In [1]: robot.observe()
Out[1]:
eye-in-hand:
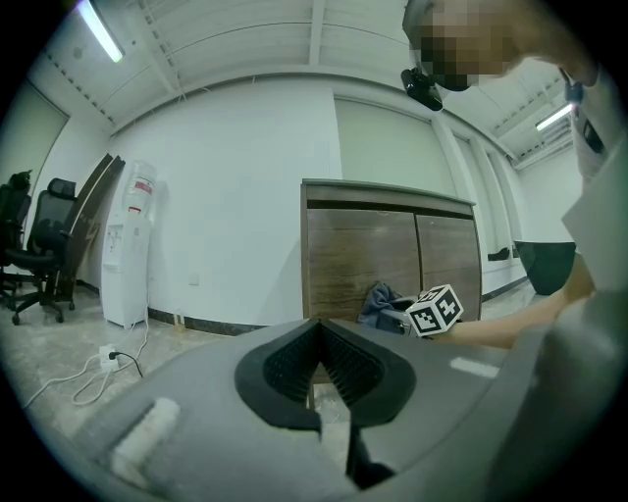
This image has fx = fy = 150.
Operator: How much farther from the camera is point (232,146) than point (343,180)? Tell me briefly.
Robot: by 55.9 centimetres
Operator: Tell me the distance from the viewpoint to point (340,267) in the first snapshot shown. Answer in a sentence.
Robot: It's about 39.9 centimetres away.
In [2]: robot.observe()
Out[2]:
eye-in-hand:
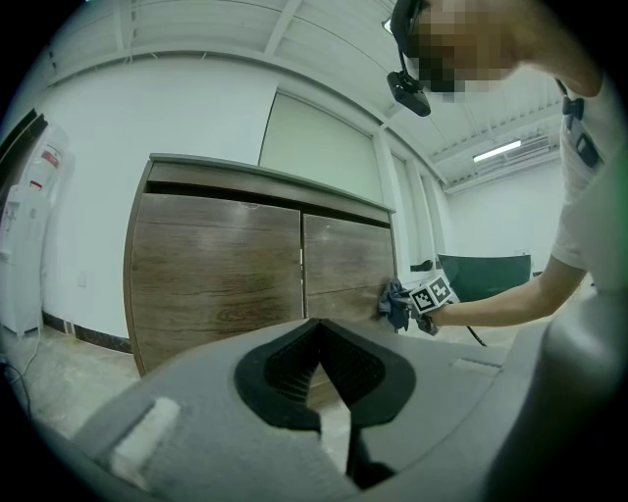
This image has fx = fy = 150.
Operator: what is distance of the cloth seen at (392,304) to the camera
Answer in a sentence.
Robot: Its depth is about 45.0 centimetres.
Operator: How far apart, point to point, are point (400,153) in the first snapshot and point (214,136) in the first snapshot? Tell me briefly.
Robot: Close to 180.6 centimetres.
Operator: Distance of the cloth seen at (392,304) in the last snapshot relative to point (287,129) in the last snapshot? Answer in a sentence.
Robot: My estimate is 156.2 centimetres.
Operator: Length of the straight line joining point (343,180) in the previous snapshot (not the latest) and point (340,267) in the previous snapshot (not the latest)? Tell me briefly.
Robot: Looks like 25.6 centimetres.
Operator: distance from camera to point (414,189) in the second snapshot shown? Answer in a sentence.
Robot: It's roughly 224.3 centimetres from the lens.
